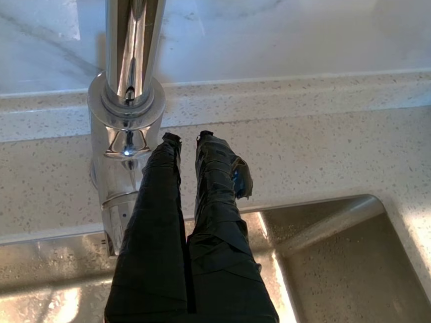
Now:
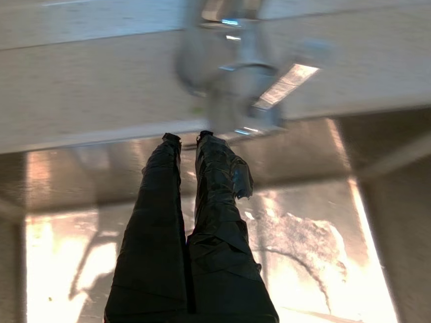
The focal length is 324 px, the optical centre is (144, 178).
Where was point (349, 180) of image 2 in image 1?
[271, 254]
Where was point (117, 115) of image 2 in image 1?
[31, 218]
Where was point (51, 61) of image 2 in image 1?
out of view
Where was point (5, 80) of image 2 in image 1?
out of view
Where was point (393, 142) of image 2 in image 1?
[298, 225]
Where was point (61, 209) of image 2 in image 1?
out of view
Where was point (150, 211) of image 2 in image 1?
on the gripper
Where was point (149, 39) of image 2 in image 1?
[67, 143]
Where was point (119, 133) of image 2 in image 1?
[32, 237]
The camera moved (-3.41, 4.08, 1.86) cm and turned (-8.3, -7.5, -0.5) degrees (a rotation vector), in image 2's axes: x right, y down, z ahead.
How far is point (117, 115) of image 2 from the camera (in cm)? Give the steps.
In image 1: (31, 218)
Lens distortion: small
Corrected for the turn = (31, 218) rotated by (8.3, 7.5, 0.5) degrees = (77, 169)
Parallax in y = 169 - 115 = 54 px
Pixels from centre = 169 - 178 = -9 px
Depth = (focal length * move down - pixels from centre * move ahead) / parallax = (324 * 4.08 - (-9) * 1.86) / 54 = (1321.92 - (-16.74)) / 54 = 1338.66 / 54 = 24.8 cm
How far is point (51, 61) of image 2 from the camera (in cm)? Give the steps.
In image 1: out of view, so can't triangulate
Depth by eye ~ 25.9 cm
